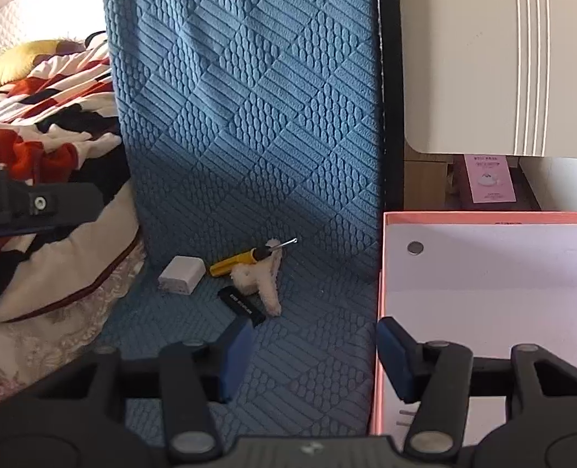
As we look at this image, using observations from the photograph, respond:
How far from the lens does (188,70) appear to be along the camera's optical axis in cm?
46.4

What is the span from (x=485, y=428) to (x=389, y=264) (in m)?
0.23

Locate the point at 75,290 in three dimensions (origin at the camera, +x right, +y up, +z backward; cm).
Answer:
(-26.6, -7.0, -45.0)

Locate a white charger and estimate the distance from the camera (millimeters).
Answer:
(182, 276), 549 millimeters

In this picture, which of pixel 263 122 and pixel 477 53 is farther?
pixel 263 122

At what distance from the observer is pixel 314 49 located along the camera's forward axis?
1.343 ft

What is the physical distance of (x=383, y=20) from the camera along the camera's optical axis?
0.36 m

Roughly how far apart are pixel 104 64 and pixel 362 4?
93.8cm

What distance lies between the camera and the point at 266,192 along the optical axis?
52.0 centimetres

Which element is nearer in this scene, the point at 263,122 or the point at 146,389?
the point at 146,389

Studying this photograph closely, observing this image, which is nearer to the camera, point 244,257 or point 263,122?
point 263,122

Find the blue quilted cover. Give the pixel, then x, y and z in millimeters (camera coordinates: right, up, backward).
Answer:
(242, 71), at (-56, 191, -447)

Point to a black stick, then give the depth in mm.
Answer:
(243,306), 511 mm

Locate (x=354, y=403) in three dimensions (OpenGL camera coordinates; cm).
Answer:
(6.3, -16.9, -37.4)

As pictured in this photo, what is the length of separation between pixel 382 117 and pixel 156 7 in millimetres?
314

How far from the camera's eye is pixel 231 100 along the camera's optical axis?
46.8 centimetres

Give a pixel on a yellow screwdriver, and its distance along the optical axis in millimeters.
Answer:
(248, 259), 531 millimeters

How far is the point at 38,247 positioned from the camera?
0.42 metres

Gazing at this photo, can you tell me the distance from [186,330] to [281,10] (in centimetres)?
40.0

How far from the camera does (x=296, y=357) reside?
437 mm

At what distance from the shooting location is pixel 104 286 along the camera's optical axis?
20.21 inches
